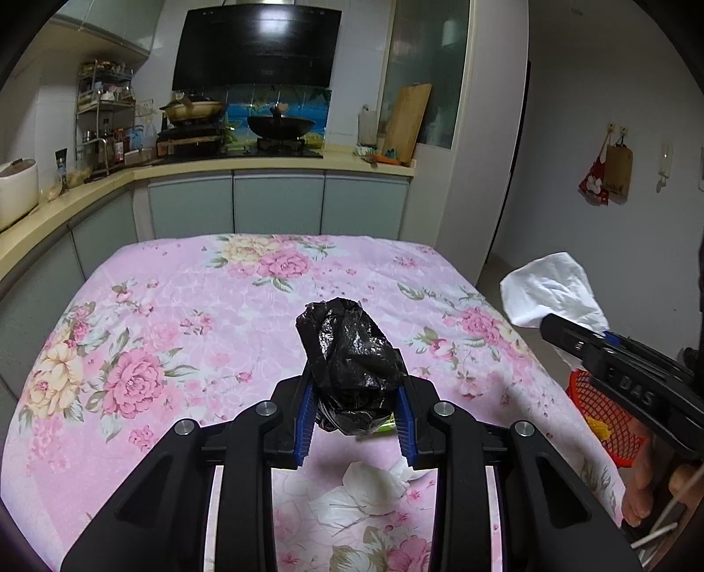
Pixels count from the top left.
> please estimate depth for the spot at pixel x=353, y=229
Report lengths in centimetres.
About 115.7 cm.
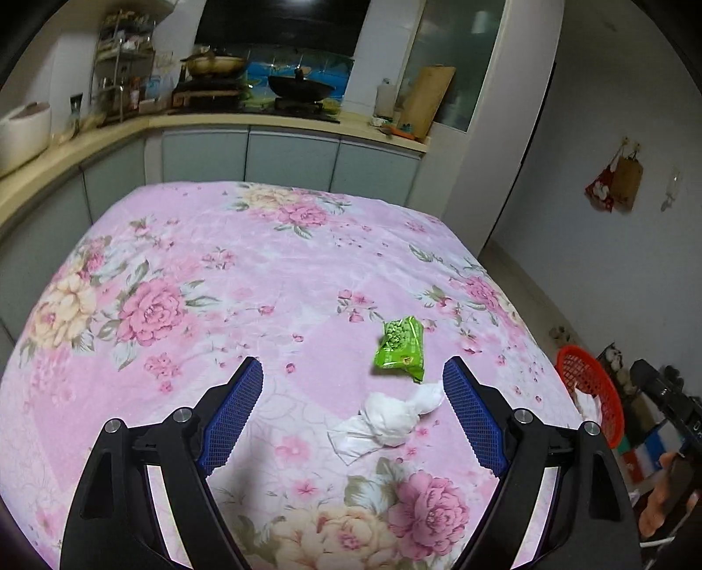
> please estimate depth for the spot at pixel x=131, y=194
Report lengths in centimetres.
About 33.6 cm.
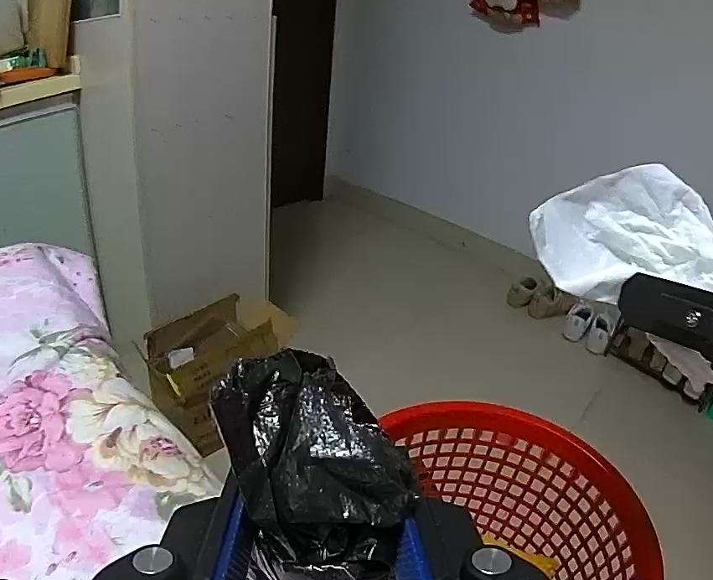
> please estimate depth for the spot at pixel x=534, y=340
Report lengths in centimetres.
About 159.6 cm.
